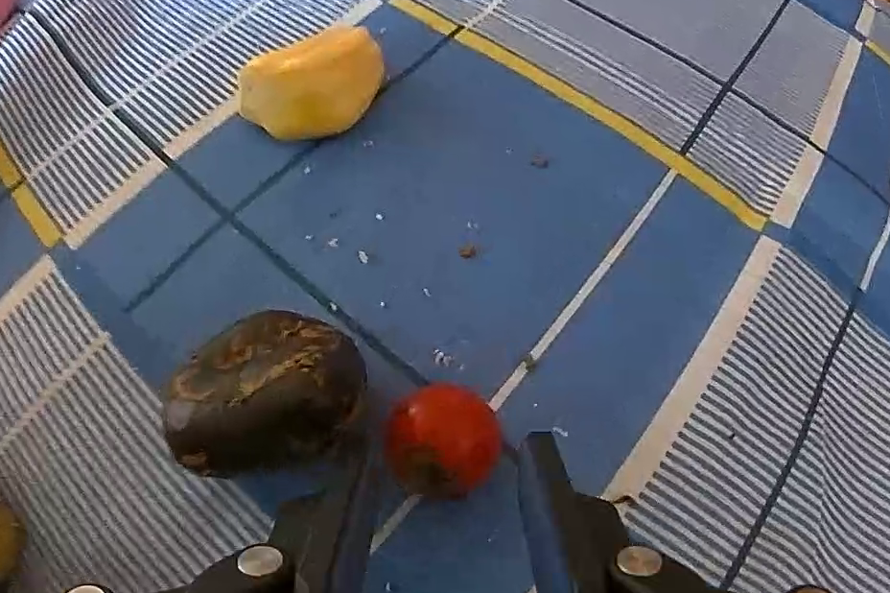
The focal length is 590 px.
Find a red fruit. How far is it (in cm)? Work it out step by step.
Location: (441, 433)
Edge pixels: (444, 384), (444, 496)
Apparent size = 496 - 384 = 112 px
Physical size ≈ 2.5 cm
Distance = focal length * physical size / apparent size = 590 * 2.5 / 112 = 13.2 cm
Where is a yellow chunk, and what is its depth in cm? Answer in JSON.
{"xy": [308, 90], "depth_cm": 16.4}
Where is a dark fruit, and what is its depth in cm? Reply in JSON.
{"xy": [270, 393], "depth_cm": 10.8}
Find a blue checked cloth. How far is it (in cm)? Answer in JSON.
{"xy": [820, 302], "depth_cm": 16.1}
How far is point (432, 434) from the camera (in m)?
0.121
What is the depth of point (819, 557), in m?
0.126
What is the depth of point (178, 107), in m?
0.188
